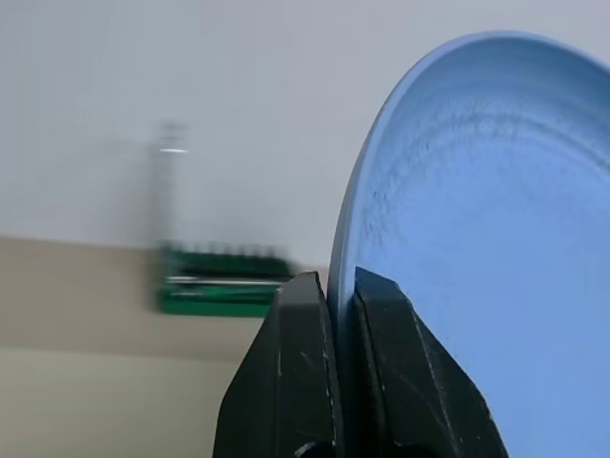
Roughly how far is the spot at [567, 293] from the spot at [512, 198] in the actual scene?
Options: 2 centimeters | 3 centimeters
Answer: 3 centimeters
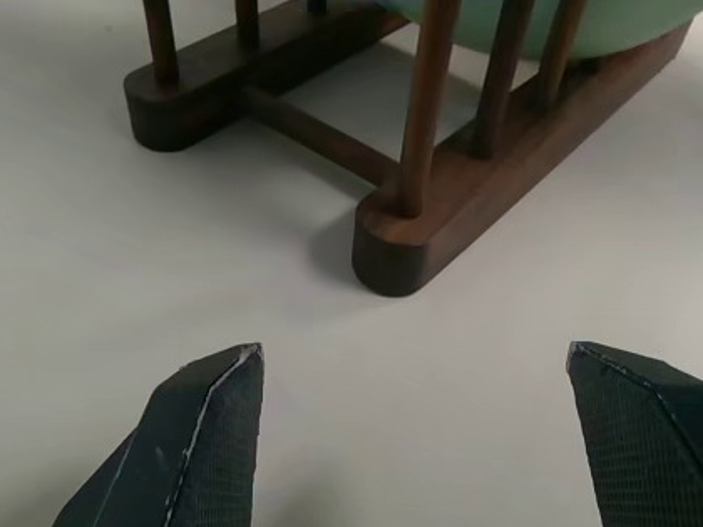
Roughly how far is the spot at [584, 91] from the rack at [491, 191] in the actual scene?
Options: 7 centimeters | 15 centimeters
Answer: 7 centimeters
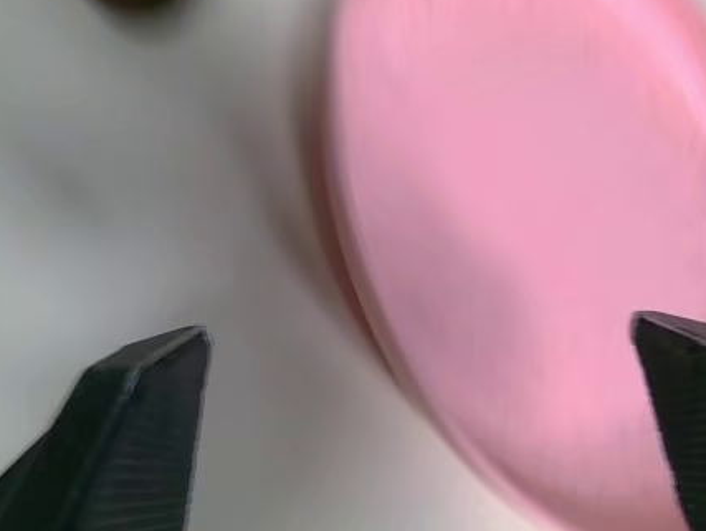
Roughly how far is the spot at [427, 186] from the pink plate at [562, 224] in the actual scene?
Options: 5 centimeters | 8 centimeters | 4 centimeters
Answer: 5 centimeters
